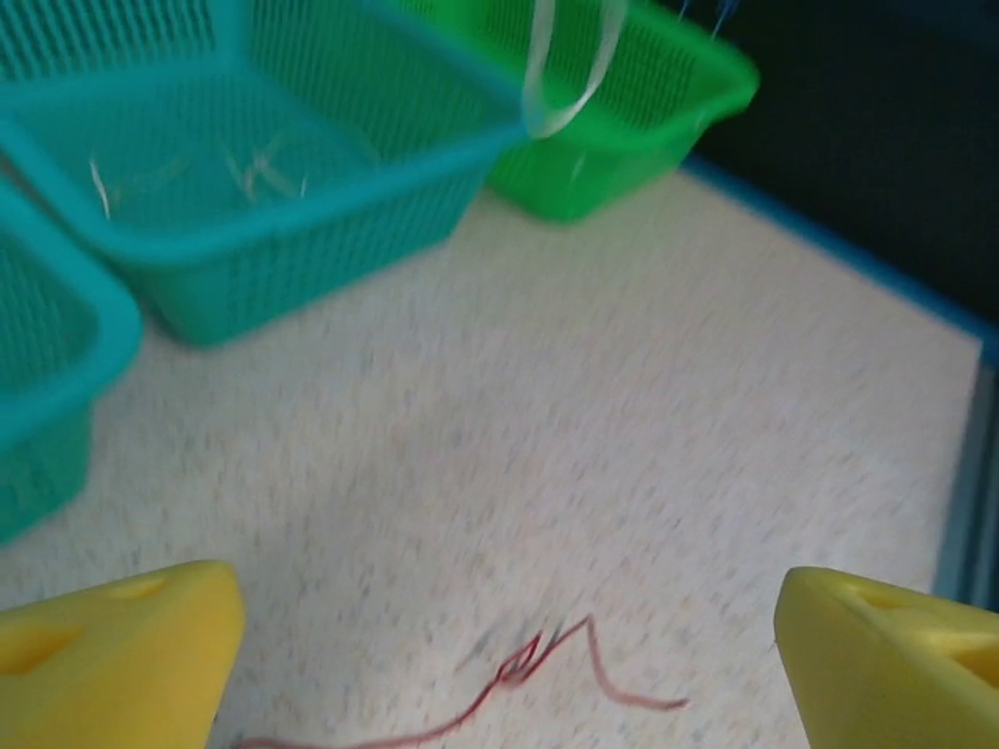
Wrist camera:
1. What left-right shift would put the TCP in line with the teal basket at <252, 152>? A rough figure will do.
It's 19 centimeters left.
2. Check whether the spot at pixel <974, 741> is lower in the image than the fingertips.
Yes.
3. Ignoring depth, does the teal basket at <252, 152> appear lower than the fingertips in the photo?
No.
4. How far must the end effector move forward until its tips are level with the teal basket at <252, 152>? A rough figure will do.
Looks like 40 centimeters.
